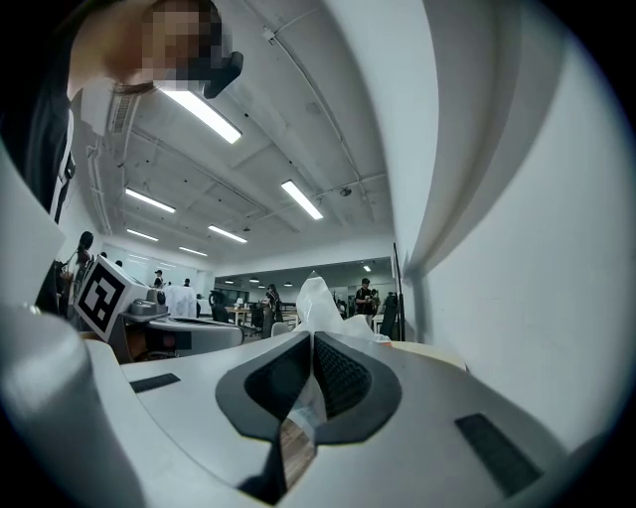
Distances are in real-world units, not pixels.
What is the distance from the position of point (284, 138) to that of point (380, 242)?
297.2cm

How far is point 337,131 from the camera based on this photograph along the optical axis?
1.526 metres

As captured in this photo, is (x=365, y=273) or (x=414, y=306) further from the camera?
(x=365, y=273)

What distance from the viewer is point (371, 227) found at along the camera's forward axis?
372.3 cm

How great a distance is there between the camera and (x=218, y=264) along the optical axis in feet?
19.256

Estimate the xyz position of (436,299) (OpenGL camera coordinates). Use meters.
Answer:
(1.013, -0.370, -1.050)

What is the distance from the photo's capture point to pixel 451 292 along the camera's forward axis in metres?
0.739

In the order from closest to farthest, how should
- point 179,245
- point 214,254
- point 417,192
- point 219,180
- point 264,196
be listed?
point 417,192
point 219,180
point 264,196
point 179,245
point 214,254

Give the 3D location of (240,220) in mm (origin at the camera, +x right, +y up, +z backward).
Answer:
(-2413, 1107, -4392)

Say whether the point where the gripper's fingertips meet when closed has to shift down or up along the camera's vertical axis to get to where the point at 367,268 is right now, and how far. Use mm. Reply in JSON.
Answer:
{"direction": "down", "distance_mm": 458}

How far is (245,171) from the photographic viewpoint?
2484 millimetres

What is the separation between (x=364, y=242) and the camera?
12.208 ft

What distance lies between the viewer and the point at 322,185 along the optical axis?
104.54 inches

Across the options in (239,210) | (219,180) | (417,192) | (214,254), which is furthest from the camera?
(214,254)

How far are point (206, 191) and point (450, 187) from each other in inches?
172.81

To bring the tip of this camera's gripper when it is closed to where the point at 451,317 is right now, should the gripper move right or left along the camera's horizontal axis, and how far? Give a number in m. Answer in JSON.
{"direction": "right", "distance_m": 0.862}

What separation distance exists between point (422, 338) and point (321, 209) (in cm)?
325.0

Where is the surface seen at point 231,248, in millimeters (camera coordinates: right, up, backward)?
(-3722, 307, -5964)

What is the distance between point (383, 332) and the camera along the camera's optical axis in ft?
6.177

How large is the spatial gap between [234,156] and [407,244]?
9.768 ft

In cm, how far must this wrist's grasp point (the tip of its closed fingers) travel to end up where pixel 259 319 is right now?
444.5

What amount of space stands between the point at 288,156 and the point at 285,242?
3.138 m

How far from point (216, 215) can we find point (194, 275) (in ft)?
9.239

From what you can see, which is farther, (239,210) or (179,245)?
(179,245)

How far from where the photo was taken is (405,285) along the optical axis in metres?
2.985

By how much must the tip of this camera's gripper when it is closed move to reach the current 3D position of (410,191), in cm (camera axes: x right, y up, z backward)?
(59.5, 45.4, -70.6)

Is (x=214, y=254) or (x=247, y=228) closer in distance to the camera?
(x=247, y=228)
